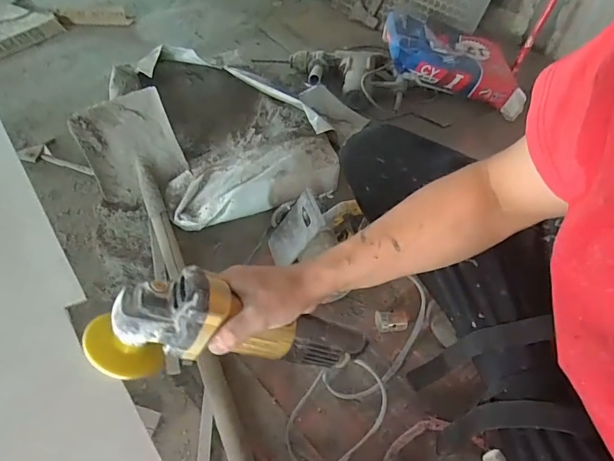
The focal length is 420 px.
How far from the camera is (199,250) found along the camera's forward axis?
905 mm

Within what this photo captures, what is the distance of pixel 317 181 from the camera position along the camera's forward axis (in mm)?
953

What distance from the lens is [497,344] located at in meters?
0.429

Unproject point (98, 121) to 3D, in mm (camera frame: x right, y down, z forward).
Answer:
(-517, -269, 1040)

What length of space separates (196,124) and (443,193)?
95.3cm

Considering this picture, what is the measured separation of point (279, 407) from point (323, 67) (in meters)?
0.996

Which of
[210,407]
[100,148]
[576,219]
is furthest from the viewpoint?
[100,148]

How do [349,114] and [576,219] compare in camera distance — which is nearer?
[576,219]

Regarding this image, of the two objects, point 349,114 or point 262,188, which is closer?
point 262,188

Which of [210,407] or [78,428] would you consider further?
[210,407]

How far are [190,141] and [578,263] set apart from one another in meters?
1.018

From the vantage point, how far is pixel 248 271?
0.418 metres

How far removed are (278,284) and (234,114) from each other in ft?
3.029

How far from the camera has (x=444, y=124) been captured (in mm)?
1269

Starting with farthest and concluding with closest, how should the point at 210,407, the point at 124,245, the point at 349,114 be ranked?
the point at 349,114
the point at 124,245
the point at 210,407

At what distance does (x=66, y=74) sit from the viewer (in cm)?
137.9

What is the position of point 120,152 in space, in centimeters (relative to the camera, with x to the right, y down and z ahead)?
(-46.1, -19.1, 103.7)

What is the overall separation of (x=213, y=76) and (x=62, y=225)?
0.633m

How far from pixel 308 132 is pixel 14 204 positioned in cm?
65.2

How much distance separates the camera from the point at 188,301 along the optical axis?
0.374m

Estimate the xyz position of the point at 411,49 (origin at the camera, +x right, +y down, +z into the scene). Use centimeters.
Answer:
(29.5, -51.2, 118.9)

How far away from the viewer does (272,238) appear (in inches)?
35.31

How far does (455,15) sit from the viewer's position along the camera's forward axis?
4.953 ft
